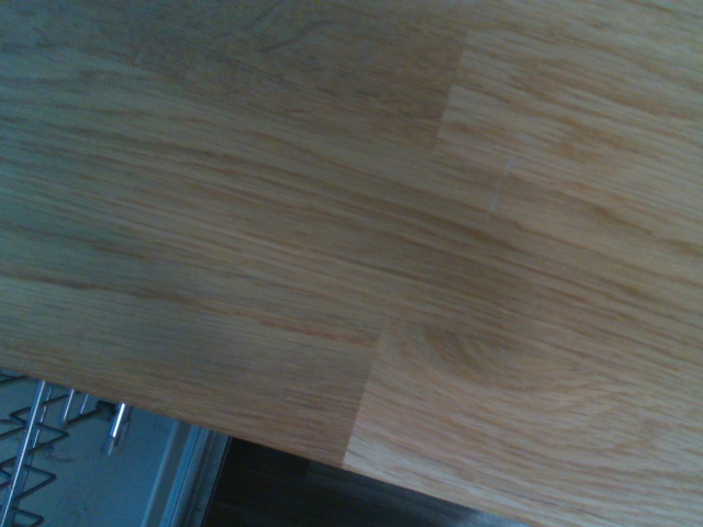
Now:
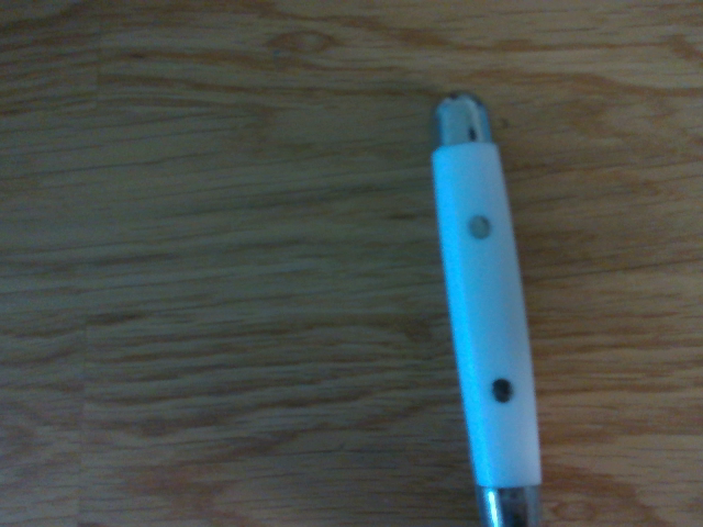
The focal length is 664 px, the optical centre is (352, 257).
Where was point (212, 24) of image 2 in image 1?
out of view
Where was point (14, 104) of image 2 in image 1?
out of view
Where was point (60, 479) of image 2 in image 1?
out of view
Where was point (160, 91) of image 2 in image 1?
out of view
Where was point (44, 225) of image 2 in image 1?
out of view
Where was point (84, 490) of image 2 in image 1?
out of view
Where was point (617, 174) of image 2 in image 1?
out of view
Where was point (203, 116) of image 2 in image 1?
out of view
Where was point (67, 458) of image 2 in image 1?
out of view
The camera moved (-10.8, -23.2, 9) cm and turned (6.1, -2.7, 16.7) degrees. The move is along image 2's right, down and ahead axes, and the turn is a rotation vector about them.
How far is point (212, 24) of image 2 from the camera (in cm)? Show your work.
Same point in image 1: out of view, so can't triangulate
Depth by eye ≈ 16.6 cm
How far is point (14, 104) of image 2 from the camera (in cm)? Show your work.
Same point in image 1: out of view, so can't triangulate
Depth by eye ≈ 16.7 cm
